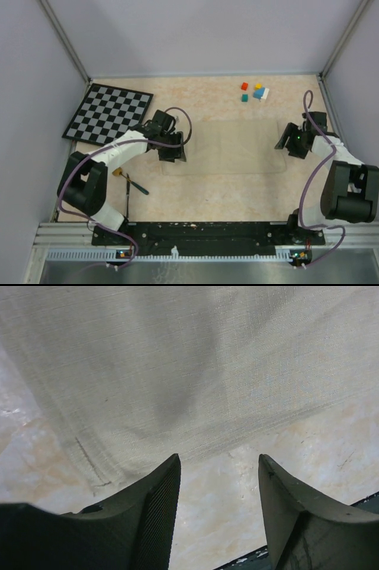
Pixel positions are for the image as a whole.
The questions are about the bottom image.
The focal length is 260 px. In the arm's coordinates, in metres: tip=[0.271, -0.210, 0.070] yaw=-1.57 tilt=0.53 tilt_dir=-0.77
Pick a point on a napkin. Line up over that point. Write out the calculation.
Napkin: at (159, 363)
Where the gripper would land: (192, 421)
Error right in the image ≈ -0.020 m
Error up in the image ≈ 0.047 m
Image right, in the arm's axes = (cos(yaw), sin(yaw)) = (cos(-1.57), sin(-1.57)) = (0.001, -1.000)
Image up, in the arm's axes = (-sin(yaw), cos(yaw)) = (1.000, 0.001)
Move = error right × image right + error up × image up = -0.020 × (0.001, -1.000) + 0.047 × (1.000, 0.001) = (0.047, 0.020) m
Target = tip + move = (0.271, -0.210) + (0.047, 0.020) = (0.318, -0.190) m
Distance to move = √(0.047² + 0.020²) = 0.051 m
Lined up before moving (within 0.02 m)? 0.051 ≥ 0.02, so no
